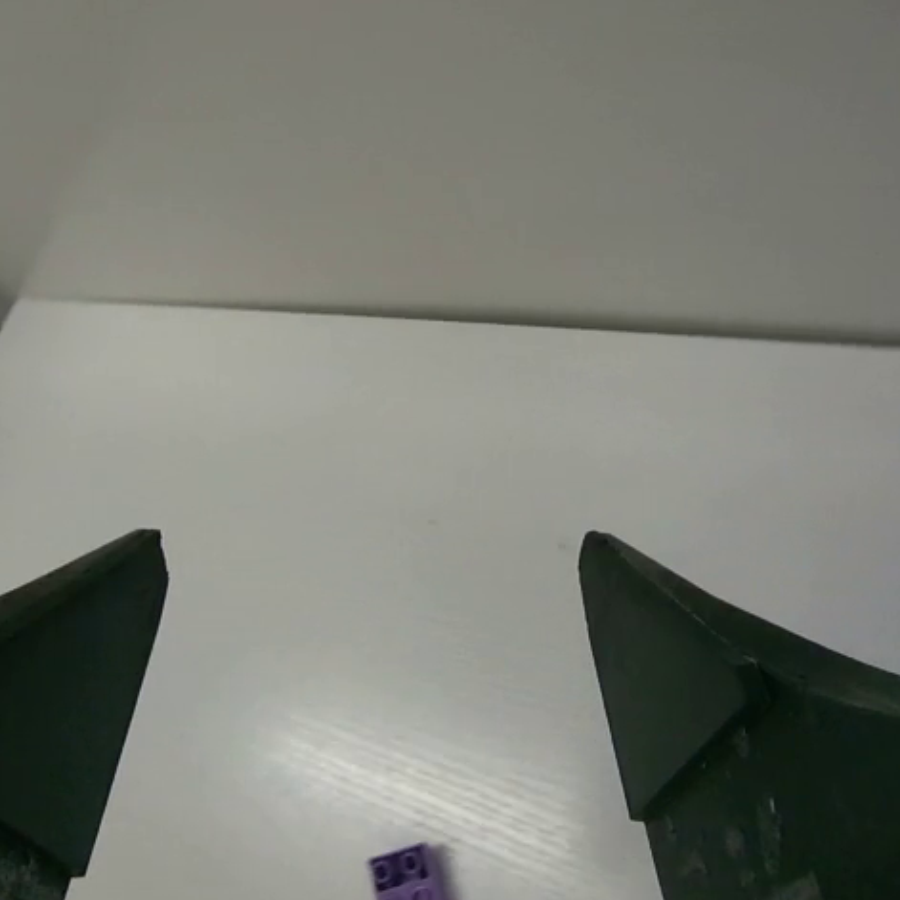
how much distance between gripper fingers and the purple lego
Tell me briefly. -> Measured from the fingertips, the purple lego is 28.5cm away.
